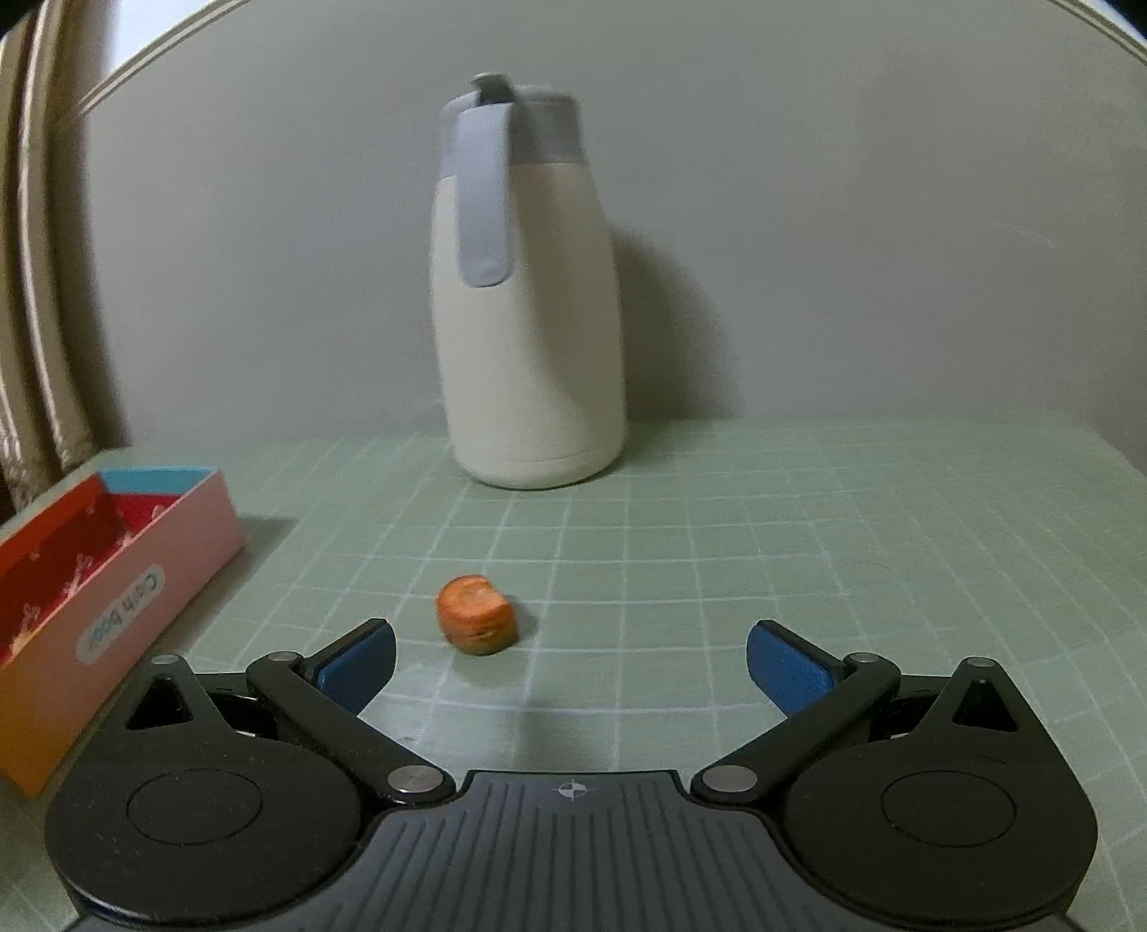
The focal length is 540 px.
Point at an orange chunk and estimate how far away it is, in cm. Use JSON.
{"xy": [475, 615], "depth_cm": 22.0}
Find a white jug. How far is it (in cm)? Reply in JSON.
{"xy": [527, 316], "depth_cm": 30.0}
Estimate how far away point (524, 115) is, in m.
0.256
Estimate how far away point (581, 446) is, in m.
0.351
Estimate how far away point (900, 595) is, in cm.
23.2
